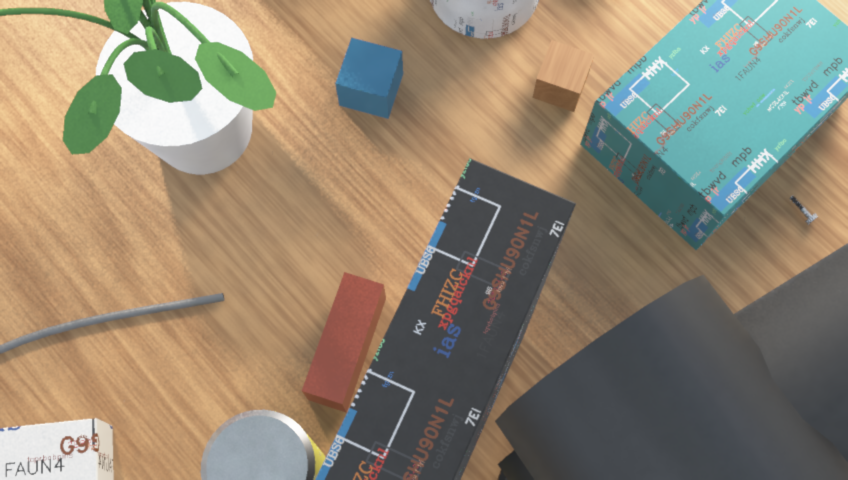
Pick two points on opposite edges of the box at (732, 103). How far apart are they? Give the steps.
Real size ~ 11.7 cm
Endpoints: (664, 36), (787, 158)
Size in pixels = sqrt((787 - 664)**2 + (158 - 36)**2) = 173 px
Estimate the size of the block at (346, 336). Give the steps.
Real size ~ 8.8 cm
Endpoints: (323, 404), (366, 279)
Size in pixels = sqrt((366 - 323)**2 + (404 - 279)**2) = 132 px
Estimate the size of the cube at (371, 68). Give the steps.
Real size ~ 5.0 cm
Endpoints: (360, 110), (378, 45)
Size in pixels = sqrt((378 - 360)**2 + (110 - 45)**2) = 67 px
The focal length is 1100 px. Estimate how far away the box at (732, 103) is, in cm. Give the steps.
Distance = focal length * real size / size in pixels = 1100 * 11.7 / 173 = 74.4 cm
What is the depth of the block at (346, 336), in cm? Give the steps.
Distance = focal length * real size / size in pixels = 1100 * 8.8 / 132 = 73.3 cm
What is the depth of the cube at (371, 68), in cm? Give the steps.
Distance = focal length * real size / size in pixels = 1100 * 5.0 / 67 = 82.1 cm
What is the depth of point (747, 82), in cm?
74.3
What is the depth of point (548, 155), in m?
0.81
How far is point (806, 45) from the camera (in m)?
0.75
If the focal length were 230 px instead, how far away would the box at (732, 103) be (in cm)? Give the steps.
Distance = focal length * real size / size in pixels = 230 * 11.7 / 173 = 15.6 cm
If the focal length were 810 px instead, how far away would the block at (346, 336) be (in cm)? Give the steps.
Distance = focal length * real size / size in pixels = 810 * 8.8 / 132 = 54.0 cm
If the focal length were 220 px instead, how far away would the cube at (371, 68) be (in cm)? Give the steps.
Distance = focal length * real size / size in pixels = 220 * 5.0 / 67 = 16.4 cm
